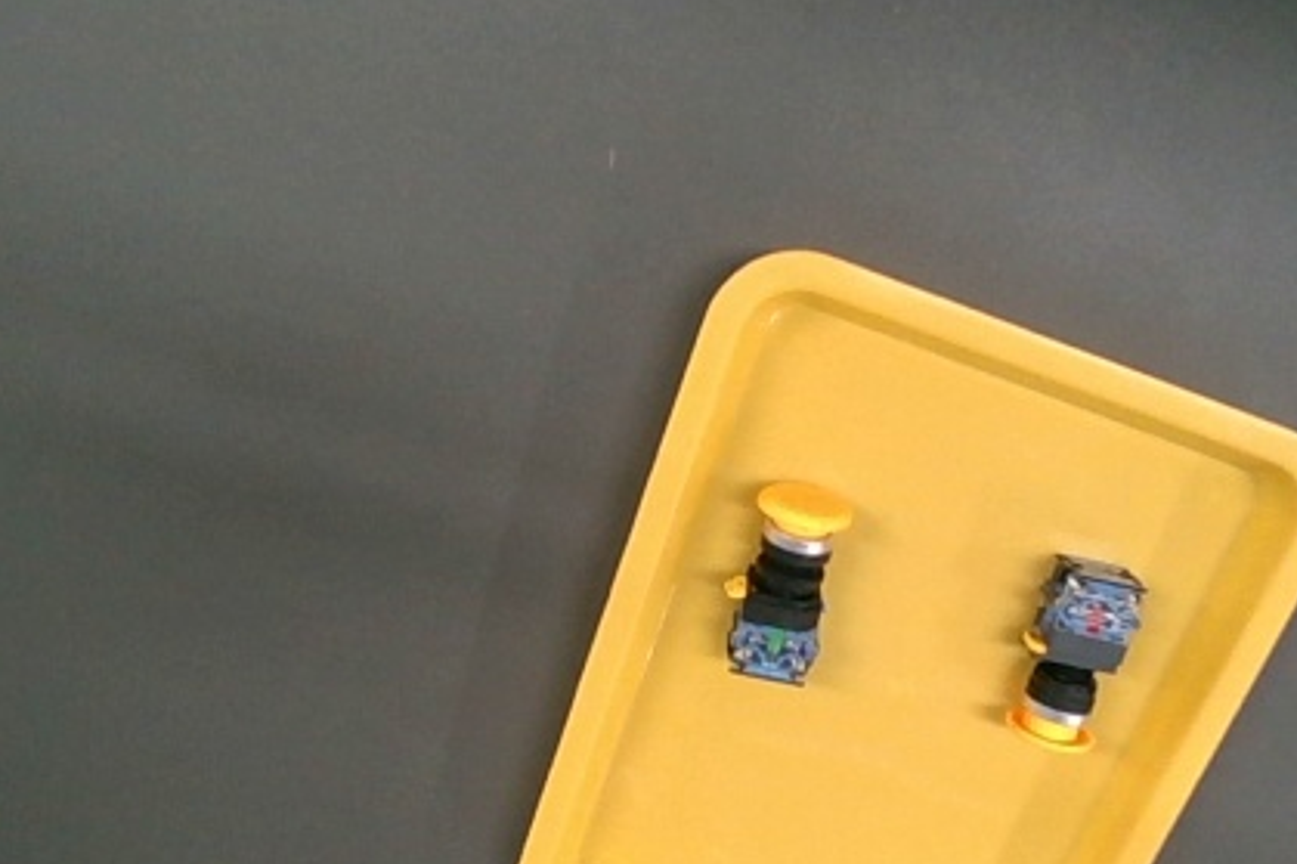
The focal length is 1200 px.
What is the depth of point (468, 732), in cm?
54.8
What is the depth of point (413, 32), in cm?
44.6
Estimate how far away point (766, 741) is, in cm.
54.5
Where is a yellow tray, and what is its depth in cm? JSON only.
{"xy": [852, 859], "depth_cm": 56.6}
